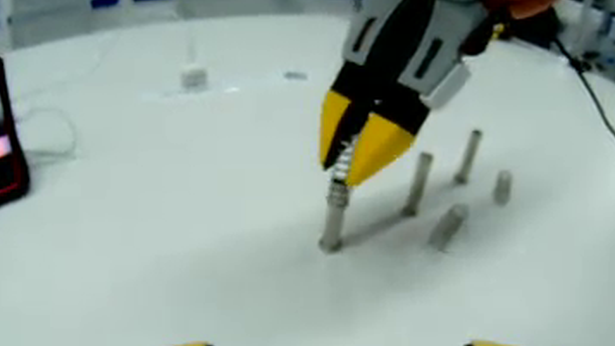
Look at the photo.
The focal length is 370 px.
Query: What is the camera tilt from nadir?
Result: 57°.
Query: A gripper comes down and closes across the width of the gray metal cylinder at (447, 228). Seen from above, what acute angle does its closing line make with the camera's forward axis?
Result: 48°.
